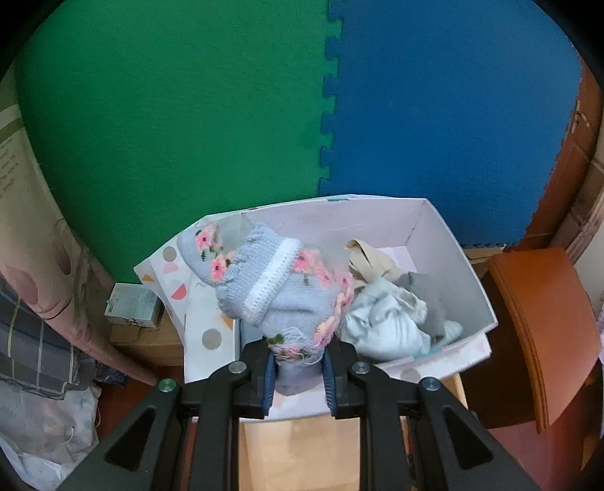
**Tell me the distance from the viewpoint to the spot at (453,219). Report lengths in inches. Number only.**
24.9

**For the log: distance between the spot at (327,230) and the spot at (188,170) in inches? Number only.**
12.5

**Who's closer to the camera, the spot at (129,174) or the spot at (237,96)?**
spot at (237,96)

